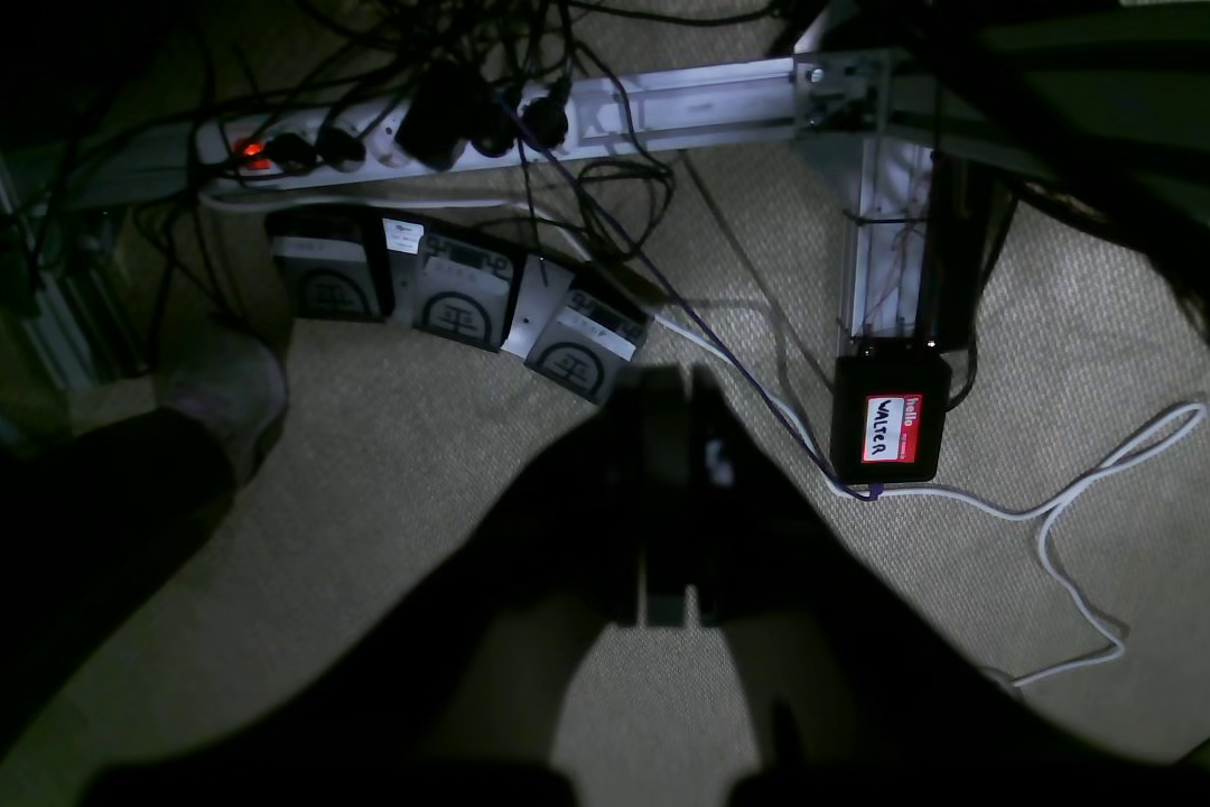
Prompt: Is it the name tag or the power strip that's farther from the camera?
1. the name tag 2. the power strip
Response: 1

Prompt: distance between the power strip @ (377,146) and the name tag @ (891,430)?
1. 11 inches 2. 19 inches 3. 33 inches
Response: 2

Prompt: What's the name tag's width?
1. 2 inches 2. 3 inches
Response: 1

